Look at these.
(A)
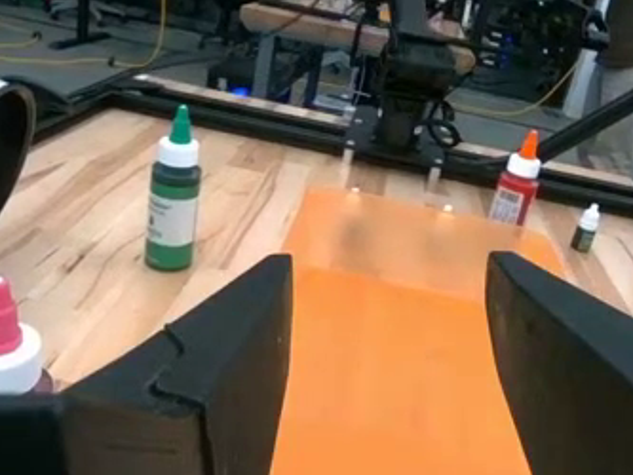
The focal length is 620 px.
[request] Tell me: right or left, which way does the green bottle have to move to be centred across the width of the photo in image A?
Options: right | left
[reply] right
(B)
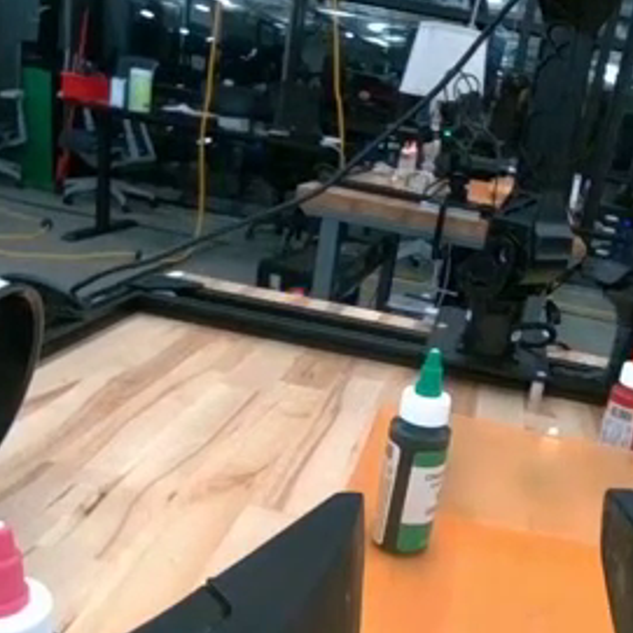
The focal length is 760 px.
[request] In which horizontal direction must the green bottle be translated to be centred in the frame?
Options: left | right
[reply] left
